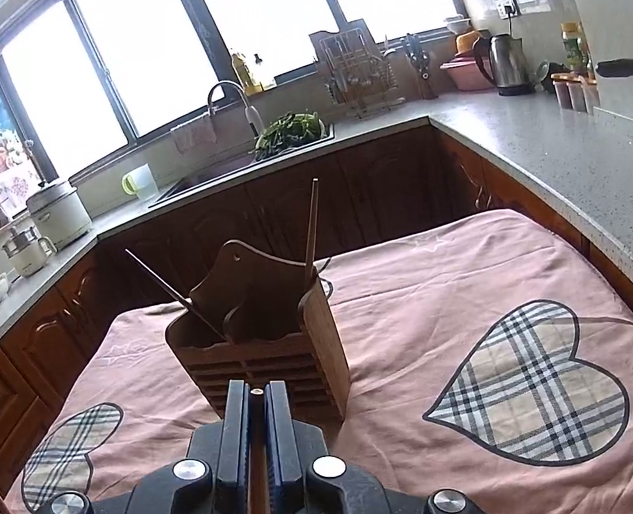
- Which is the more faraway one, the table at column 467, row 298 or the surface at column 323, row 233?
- The surface at column 323, row 233
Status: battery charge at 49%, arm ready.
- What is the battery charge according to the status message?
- The battery charge is 49%.
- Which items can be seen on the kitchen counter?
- The counter holds a kettle, a rice cooker, leafy greens by the sink, bottles and a dish rack, among other things.
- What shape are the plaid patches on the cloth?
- Heart-shaped
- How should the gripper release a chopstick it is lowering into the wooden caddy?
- Lower it upright until its lower end is inside the caddy, then open the jaws gently.
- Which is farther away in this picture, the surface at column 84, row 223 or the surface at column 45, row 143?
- The surface at column 45, row 143
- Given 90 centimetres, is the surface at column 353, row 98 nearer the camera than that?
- No
